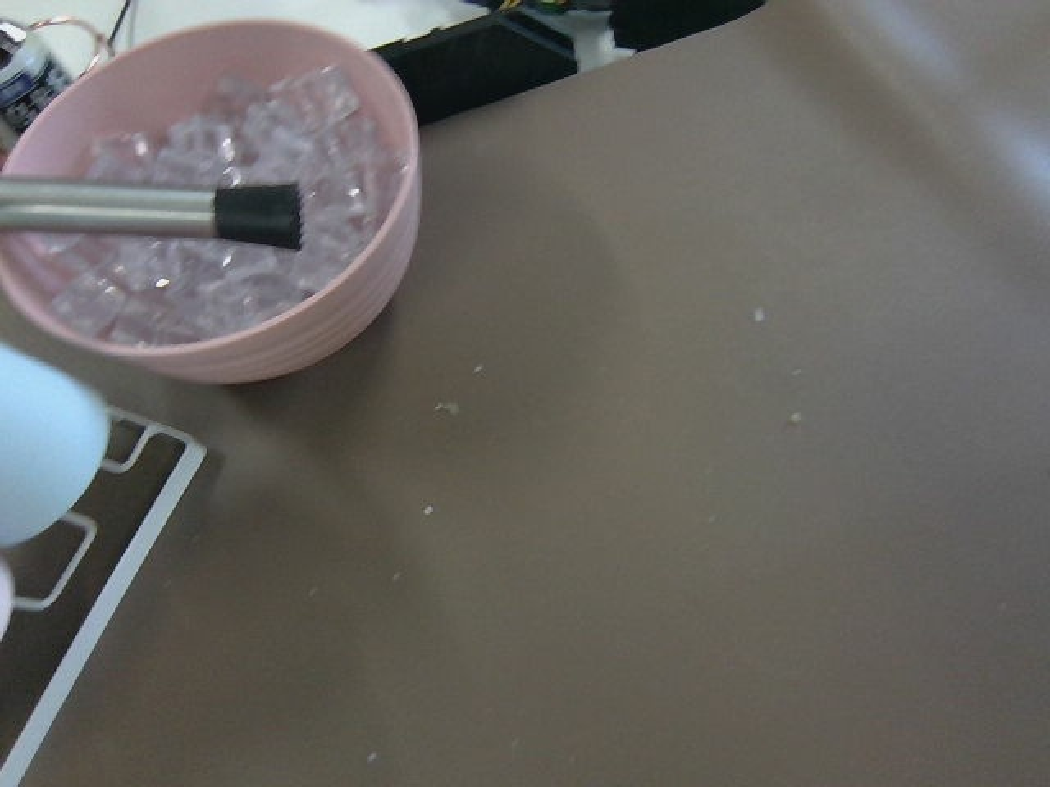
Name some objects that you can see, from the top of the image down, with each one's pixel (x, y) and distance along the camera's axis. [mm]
- black plastic part: [445, 72]; 453 mm
- dark cylindrical can: [30, 74]; 448 mm
- pink bowl: [153, 86]; 387 mm
- clear ice cube: [233, 95]; 392 mm
- clear ice cube: [322, 97]; 384 mm
- clear ice cube: [263, 127]; 385 mm
- clear ice cube: [200, 135]; 385 mm
- clear ice cube: [122, 158]; 383 mm
- clear ice cube: [174, 166]; 380 mm
- black plastic part: [256, 213]; 331 mm
- metal muddler: [269, 215]; 332 mm
- clear ice cube: [235, 261]; 366 mm
- clear ice cube: [138, 264]; 365 mm
- clear ice cube: [89, 302]; 345 mm
- clear ice cube: [241, 302]; 359 mm
- clear ice cube: [138, 323]; 353 mm
- light blue object: [54, 430]; 274 mm

